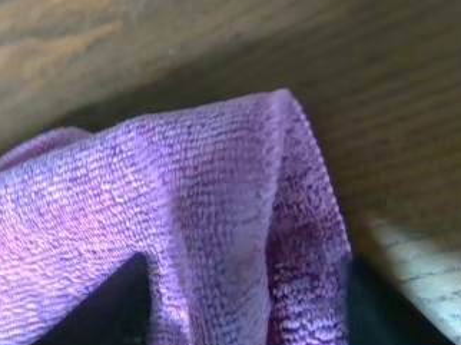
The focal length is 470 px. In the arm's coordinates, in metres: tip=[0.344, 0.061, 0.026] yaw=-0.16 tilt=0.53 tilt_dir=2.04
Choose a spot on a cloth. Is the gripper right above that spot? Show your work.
Cloth: pixel (193, 186)
Where the gripper would land: (244, 288)
Offset right in the picture ≈ -0.010 m
Offset up in the picture ≈ 0.021 m
Picture right, in the arm's axes = (cos(yaw), sin(yaw)) = (cos(-0.16), sin(-0.16)) = (0.987, -0.159)
Picture up, in the arm's axes = (-sin(yaw), cos(yaw)) = (0.159, 0.987)
Move = offset right × picture right + offset up × picture up = -0.010 × (0.987, -0.159) + 0.021 × (0.159, 0.987) = (-0.007, 0.022) m
New position = tip + move = (0.344, 0.061) + (-0.007, 0.022) = (0.337, 0.083) m
Length of the move = √((-0.007)² + 0.022²) = 0.023 m
Lined up (within 0.02 m)? 0.023 ≥ 0.02, so no
